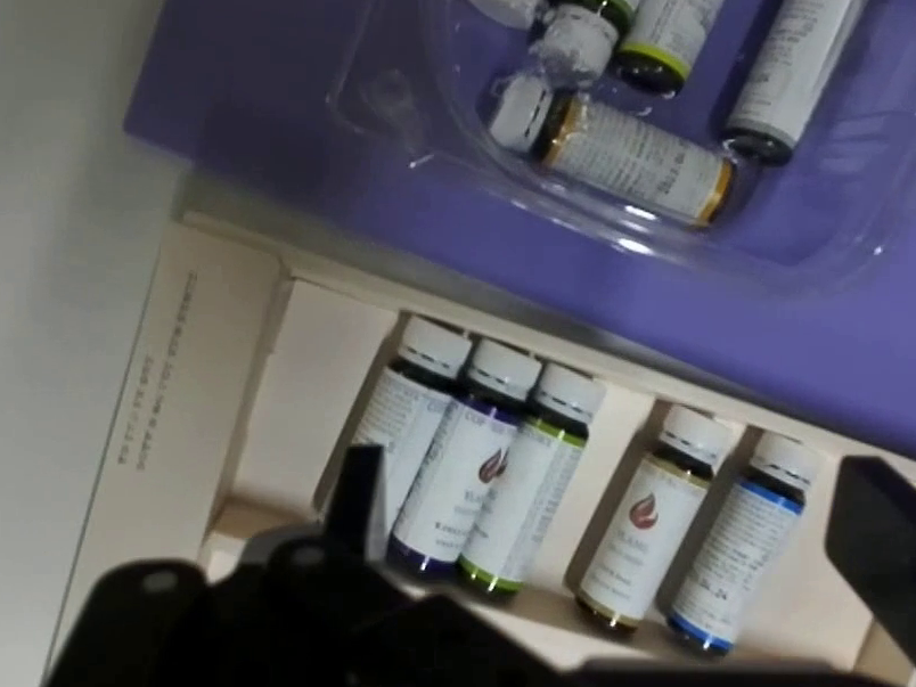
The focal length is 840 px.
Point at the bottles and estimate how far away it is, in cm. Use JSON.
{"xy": [645, 531], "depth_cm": 28.1}
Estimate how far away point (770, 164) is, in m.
0.277
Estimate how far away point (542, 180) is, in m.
0.273
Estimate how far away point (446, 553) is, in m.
0.274
